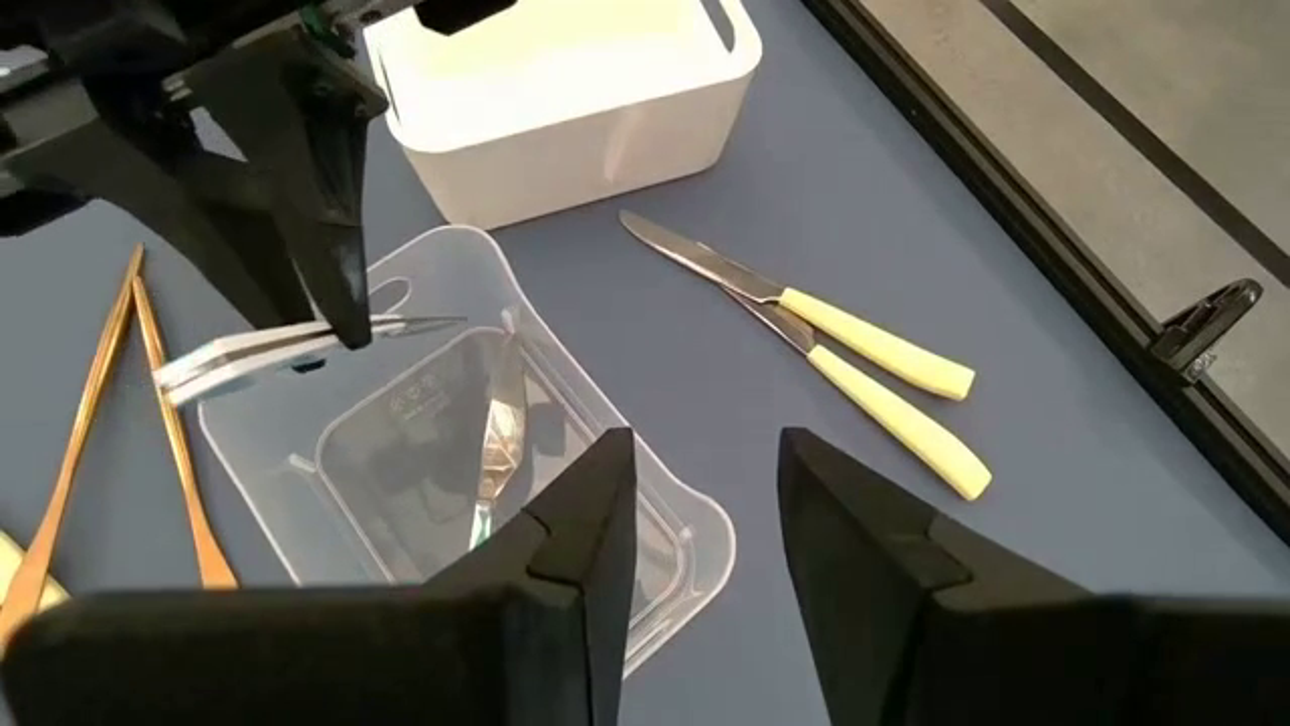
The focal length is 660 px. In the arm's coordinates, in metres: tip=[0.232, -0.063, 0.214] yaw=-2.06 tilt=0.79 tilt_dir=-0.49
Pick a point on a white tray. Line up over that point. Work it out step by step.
White tray: pixel (585, 81)
Where the gripper would land: (664, 596)
Gap right in the picture ≈ -0.051 m
Gap up in the picture ≈ 0.319 m
Picture right, in the arm's axes = (cos(yaw), sin(yaw)) = (cos(-2.06), sin(-2.06)) = (-0.470, -0.883)
Picture up, in the arm's axes = (-sin(yaw), cos(yaw)) = (0.883, -0.470)
Move = gap right × picture right + gap up × picture up = -0.051 × (-0.470, -0.883) + 0.319 × (0.883, -0.470) = (0.306, -0.105) m
Goal = tip + move = (0.232, -0.063) + (0.306, -0.105) = (0.538, -0.168) m
Length of the move = √(0.306² + (-0.105)²) = 0.324 m
Lined up before moving (within 0.02 m)? 0.324 ≥ 0.02, so no
